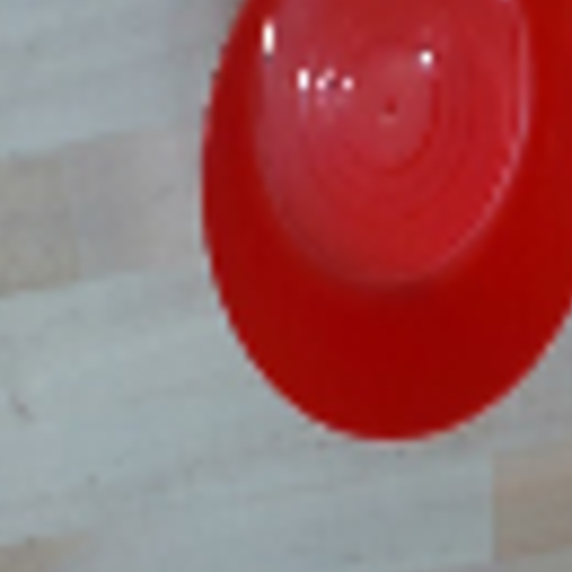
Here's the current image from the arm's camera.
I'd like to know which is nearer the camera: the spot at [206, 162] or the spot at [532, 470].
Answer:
The spot at [206, 162]
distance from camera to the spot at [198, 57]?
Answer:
356 mm
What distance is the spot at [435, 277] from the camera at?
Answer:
368 mm
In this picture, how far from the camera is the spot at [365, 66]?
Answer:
359 mm
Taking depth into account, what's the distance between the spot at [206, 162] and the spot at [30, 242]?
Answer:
77 mm
